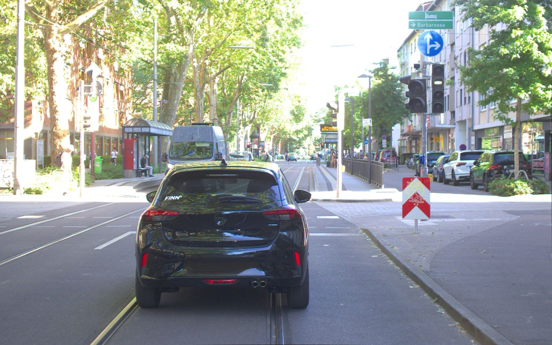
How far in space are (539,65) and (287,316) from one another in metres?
27.9

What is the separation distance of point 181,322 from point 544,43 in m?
29.2

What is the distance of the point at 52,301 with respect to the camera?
33.1ft

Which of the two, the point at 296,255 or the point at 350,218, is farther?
the point at 350,218

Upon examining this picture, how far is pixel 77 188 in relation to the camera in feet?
111

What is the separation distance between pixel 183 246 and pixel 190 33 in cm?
5593

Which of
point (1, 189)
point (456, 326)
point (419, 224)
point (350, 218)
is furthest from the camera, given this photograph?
point (1, 189)

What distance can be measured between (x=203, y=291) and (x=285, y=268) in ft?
2.56

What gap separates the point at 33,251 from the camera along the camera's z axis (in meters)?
15.3

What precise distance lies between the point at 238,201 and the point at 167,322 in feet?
4.17

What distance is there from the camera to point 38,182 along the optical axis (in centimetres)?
3607

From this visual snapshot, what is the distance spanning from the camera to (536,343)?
7645 millimetres

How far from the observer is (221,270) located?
29.3 ft

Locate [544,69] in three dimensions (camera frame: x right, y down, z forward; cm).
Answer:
(979, -358, 3568)

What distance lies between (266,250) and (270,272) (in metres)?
0.22

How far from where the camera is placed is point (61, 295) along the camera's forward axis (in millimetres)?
10633

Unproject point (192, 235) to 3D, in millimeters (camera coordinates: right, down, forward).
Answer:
(-744, 606, 9006)

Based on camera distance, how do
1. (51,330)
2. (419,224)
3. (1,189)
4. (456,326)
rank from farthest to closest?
(1,189) > (419,224) > (456,326) > (51,330)

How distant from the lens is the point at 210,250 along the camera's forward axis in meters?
9.02

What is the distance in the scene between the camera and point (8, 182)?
36.1 metres

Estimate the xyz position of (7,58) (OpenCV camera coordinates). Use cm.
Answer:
(-1366, -565, 5054)

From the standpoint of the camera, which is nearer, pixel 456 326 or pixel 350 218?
pixel 456 326

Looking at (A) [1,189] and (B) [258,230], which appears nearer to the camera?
(B) [258,230]
